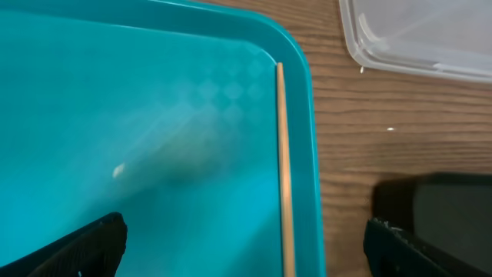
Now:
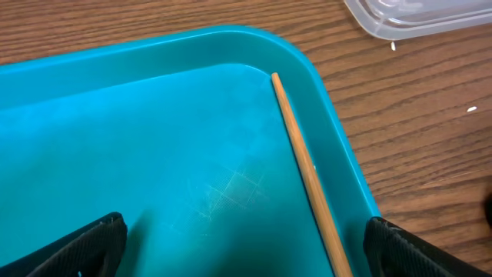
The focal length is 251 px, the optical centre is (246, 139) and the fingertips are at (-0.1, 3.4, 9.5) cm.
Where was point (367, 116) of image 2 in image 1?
[328, 113]
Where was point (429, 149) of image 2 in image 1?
[357, 147]
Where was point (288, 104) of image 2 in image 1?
[284, 90]
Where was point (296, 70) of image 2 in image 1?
[296, 67]
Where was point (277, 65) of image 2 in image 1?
[283, 57]
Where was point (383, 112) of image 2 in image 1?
[340, 114]
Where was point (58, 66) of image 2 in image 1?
out of view
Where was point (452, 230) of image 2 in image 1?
[351, 198]
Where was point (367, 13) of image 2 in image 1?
[354, 38]
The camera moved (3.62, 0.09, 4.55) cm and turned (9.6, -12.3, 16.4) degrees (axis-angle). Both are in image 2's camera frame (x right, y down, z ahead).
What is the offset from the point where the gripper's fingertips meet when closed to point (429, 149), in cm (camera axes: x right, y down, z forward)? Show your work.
In image 1: (357, 147)
Lens distortion: small
Without the rotation = (357, 147) rotated by (-9.6, 12.3, -16.4) degrees = (434, 148)
Shift in x = 434 - 429 = 5 px, too small to triangulate
Depth ≈ 13.9 cm
Right of the camera ≈ 10.3 cm
Down from the camera ≈ 0.6 cm
From the fingertips = (right, down, depth) - fingertips = (10.3, 0.6, 13.9) - (-0.1, 3.4, 9.5) = (10.4, -2.8, 4.4) cm
Between the fingers? no
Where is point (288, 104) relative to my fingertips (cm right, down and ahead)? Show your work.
In image 1: (284, 90)
Lens distortion: small
Without the rotation = (284, 90) rotated by (-9.6, 12.3, -16.4) degrees = (329, 114)
Shift in x = 329 - 288 = 41 px
Pixels from centre = 329 - 246 = 83 px
Depth = (focal length × move right - pixels from centre × move ahead) / shift = (251 × 3.62 - 83 × 4.55) / 41 = (908.62 - 377.65) / 41 = 530.97 / 41 = 13.0 cm
Right of the camera = (x - centre x) × depth / focal length = (288 - 246) × 13.0 / 251 = 2.2 cm
Down from the camera = (y - centre y) × depth / focal length = (104 - 139) × 13.0 / 251 = -1.8 cm
From the fingertips = (right, down, depth) - fingertips = (2.2, -1.8, 13.0) - (-0.1, 3.4, 9.5) = (2.3, -5.2, 3.5) cm
Between the fingers? no
